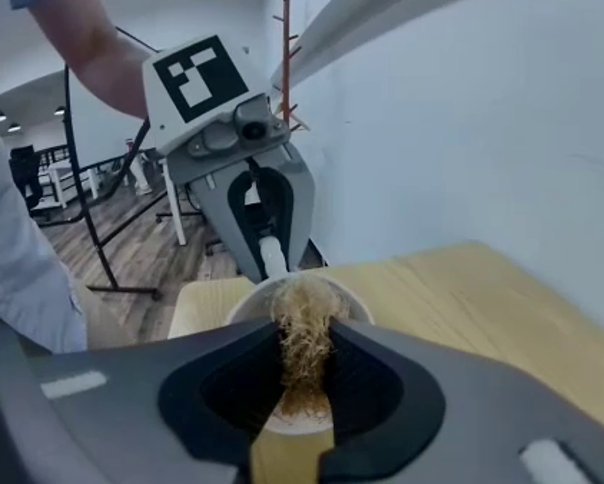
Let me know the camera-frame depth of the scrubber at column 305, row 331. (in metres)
Roughly 0.097 metres
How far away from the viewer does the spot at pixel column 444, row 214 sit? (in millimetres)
Roughly 511 millimetres
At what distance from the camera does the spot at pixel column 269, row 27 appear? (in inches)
Roughly 62.6 inches
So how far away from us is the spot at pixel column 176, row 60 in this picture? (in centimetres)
Roughly 10.4 centimetres
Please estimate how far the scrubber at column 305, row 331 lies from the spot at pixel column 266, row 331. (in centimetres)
Roughly 1.7 centimetres
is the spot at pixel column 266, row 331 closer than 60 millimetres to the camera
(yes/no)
No
